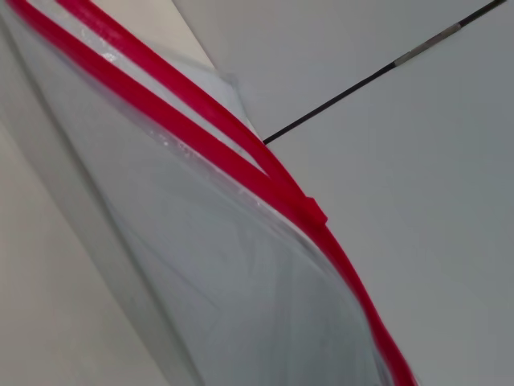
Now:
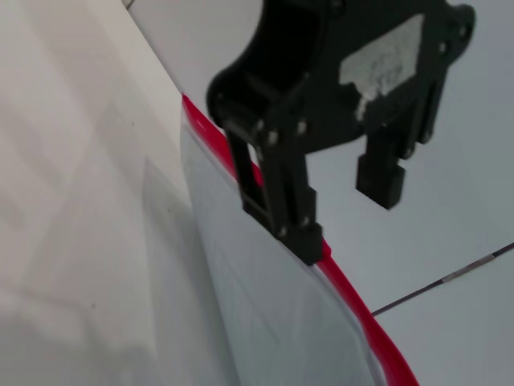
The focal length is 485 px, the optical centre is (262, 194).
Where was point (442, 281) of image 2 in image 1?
[393, 65]
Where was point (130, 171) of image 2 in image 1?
out of view
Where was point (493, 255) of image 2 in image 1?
[459, 24]
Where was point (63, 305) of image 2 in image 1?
out of view
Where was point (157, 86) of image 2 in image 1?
out of view
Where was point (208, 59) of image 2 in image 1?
out of view
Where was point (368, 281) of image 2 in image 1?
[306, 76]
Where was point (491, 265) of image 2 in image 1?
[455, 39]
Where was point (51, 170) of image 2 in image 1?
out of view
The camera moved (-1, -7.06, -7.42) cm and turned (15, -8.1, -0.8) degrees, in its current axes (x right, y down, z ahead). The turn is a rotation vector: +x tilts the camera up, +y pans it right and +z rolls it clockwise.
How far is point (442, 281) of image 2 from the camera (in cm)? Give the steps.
Match in image 1: (393, 65)
Lens distortion: small
Corrected for the turn = (393, 65) rotated by (-15, 8.1, 0.8) degrees = (465, 194)
Disparity in y = 194 - 281 = -87 px
Pixels from centre = 194 - 194 = 0 px
Depth = (focal length * move down - pixels from centre * move ahead) / disparity = (485 * (-7.06) - 0 * (-7.42)) / (-87) = (-3424.1 - 0) / (-87) = -3424.1 / (-87) = 39.4 cm
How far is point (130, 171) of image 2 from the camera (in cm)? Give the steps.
Match in image 1: out of view, so can't triangulate
Depth by eye: about 39.0 cm
